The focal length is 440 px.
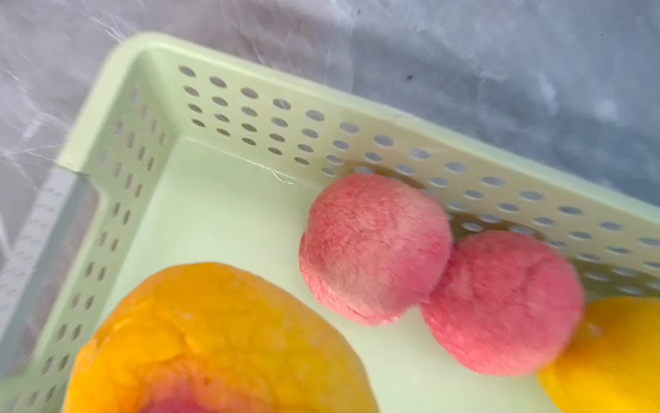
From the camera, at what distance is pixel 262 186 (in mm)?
245

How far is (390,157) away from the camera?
20.6cm

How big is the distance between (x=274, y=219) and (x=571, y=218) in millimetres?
132

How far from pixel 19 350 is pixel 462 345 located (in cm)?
18.7

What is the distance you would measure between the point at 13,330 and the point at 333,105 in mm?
149

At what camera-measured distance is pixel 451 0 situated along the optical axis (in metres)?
0.296

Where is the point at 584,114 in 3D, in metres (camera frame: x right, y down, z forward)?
(0.138, -0.049, 0.291)

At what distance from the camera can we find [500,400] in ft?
0.798

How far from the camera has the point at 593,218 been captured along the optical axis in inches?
8.10

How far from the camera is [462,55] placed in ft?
0.946

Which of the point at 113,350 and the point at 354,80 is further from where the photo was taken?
the point at 354,80

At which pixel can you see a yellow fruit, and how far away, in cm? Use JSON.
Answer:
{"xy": [649, 386], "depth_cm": 19.8}

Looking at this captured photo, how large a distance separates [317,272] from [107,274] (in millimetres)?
109

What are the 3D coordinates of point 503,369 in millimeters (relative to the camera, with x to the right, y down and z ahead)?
(71, 66, 212)

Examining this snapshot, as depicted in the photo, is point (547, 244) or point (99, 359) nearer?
point (99, 359)

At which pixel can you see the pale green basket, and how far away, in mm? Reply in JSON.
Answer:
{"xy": [128, 150], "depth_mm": 191}

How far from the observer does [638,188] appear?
0.285 metres

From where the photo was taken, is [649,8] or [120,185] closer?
[120,185]

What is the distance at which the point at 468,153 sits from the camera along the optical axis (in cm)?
19.0
